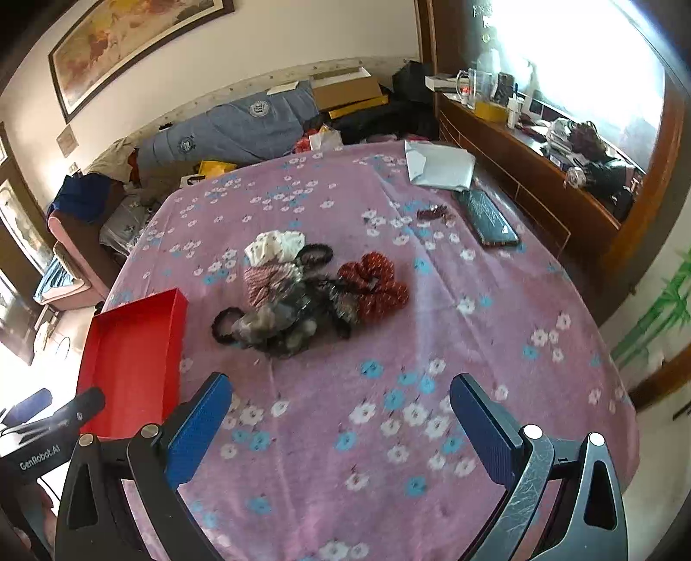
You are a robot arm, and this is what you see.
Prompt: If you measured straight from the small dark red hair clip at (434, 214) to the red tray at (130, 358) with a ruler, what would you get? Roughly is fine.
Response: About 568 mm

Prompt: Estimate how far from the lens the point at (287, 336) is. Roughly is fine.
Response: About 288 mm

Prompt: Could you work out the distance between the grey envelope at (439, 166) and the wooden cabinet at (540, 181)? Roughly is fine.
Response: About 254 mm

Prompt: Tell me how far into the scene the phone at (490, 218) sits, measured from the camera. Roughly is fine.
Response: About 401 mm

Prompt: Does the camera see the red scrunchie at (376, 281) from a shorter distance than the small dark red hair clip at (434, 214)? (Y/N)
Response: Y

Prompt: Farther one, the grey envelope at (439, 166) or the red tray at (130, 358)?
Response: The grey envelope

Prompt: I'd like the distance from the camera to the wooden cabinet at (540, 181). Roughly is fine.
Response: About 441 mm

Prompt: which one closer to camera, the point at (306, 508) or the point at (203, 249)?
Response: The point at (306, 508)

